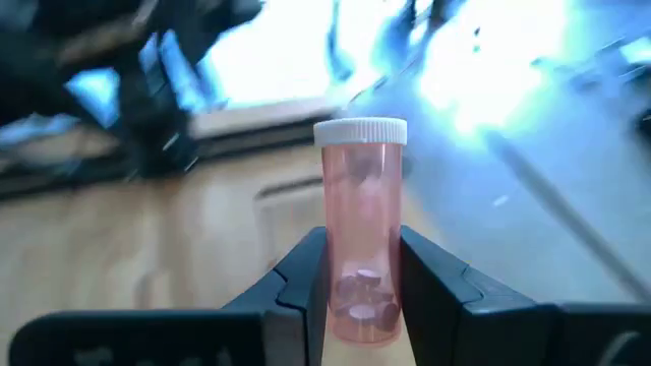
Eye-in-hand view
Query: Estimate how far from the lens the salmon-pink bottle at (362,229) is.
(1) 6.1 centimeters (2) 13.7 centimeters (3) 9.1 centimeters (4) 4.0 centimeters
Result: (3) 9.1 centimeters
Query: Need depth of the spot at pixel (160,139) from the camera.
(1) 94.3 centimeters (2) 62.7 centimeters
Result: (2) 62.7 centimeters
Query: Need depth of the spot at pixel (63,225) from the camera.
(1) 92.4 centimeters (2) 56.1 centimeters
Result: (2) 56.1 centimeters
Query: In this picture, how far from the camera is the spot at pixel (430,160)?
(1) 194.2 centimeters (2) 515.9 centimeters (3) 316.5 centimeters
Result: (1) 194.2 centimeters
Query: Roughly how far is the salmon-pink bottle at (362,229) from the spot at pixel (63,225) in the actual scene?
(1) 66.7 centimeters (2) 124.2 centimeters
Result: (1) 66.7 centimeters
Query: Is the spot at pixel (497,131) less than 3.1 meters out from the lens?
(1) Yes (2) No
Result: (1) Yes
